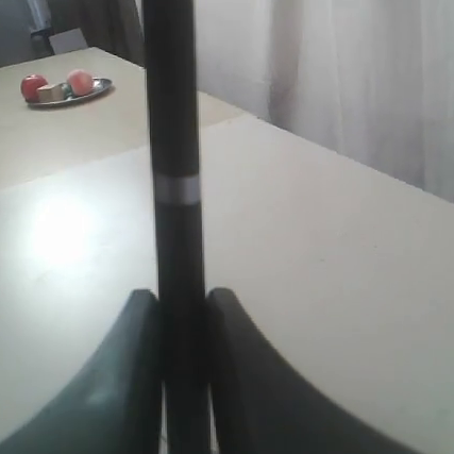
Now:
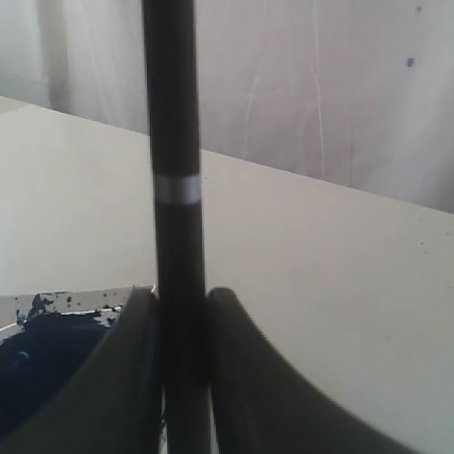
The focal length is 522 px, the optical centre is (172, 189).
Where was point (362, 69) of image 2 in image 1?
out of view
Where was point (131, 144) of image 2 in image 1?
[379, 183]
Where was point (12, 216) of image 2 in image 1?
[225, 274]
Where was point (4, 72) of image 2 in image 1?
[220, 67]
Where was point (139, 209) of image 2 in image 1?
[407, 306]
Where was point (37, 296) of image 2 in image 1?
hidden
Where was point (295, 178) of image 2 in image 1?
out of view
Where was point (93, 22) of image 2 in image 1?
[342, 18]
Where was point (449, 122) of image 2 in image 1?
out of view
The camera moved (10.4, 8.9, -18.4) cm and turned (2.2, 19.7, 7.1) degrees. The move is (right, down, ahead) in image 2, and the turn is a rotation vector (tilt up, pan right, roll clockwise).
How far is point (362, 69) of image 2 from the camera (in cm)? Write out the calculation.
Same point in image 1: out of view, so can't triangulate
Depth: about 69.3 cm
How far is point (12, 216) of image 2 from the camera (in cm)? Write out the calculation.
Same point in image 1: (225, 274)
Lens distortion: small
Corrected for the turn = (225, 274) rotated by (-2.2, -19.7, -7.1) degrees = (55, 301)
Parallax in y = 301 - 216 = 85 px
Pixels from centre = 301 - 189 = 112 px
Depth = (focal length * move down - pixels from centre * move ahead) / parallax = (522 * 8.9 - 112 * (-18.4)) / 85 = (4645.8 - (-2060.8)) / 85 = 6706.6 / 85 = 78.9 cm
